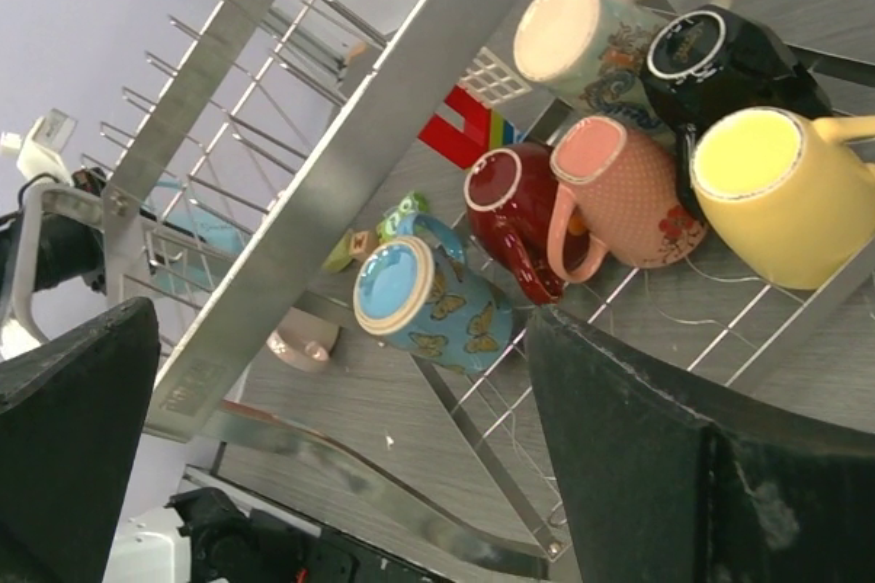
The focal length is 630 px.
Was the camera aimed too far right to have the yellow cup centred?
No.
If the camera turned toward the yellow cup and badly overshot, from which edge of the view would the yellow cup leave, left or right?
Left.
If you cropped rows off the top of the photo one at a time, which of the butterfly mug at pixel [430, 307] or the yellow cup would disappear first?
The yellow cup.
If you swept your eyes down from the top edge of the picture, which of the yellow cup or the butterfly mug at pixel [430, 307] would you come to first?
The yellow cup.
